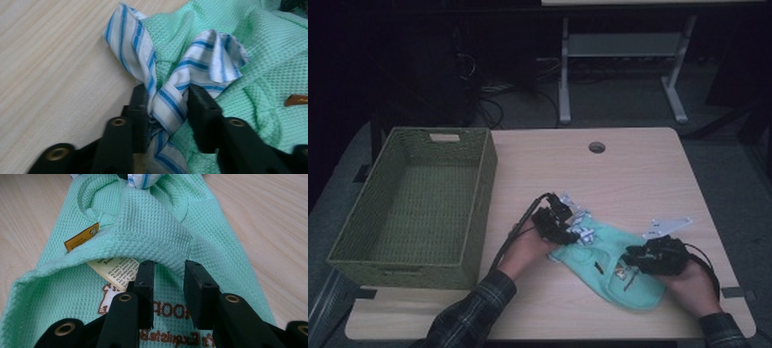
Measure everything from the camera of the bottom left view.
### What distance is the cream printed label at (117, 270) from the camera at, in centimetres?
10.3 centimetres

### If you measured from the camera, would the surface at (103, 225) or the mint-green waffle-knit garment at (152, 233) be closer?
The mint-green waffle-knit garment at (152, 233)

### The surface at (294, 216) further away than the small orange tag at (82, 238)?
Yes

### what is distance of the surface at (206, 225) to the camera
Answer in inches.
4.9 inches

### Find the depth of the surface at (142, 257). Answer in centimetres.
9.5 centimetres

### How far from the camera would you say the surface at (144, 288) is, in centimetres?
6.6 centimetres

